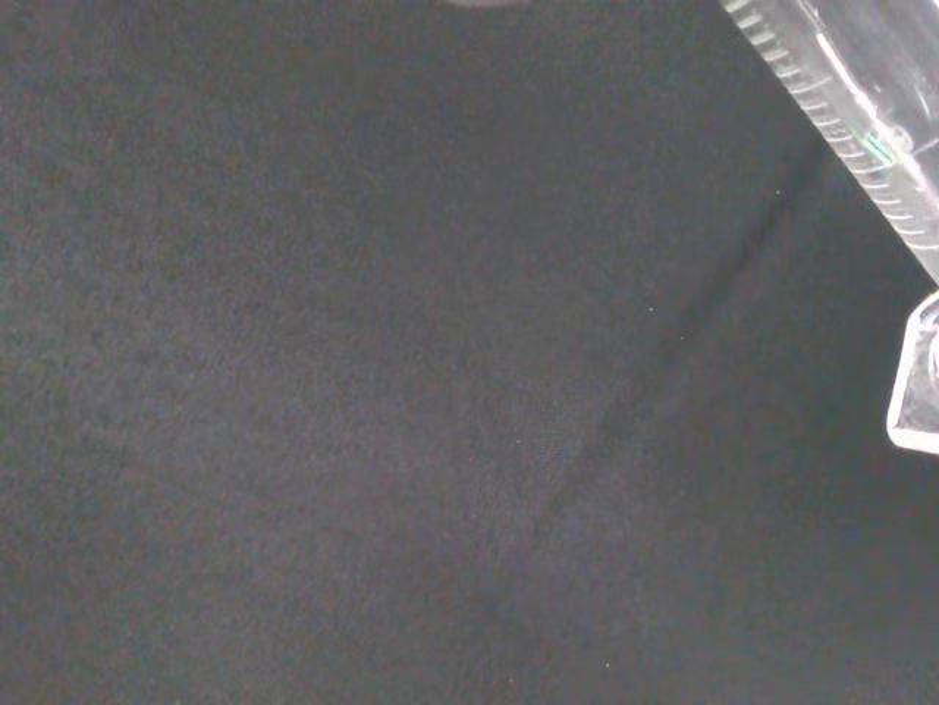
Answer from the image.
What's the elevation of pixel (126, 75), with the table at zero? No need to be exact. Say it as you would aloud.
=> zero millimetres
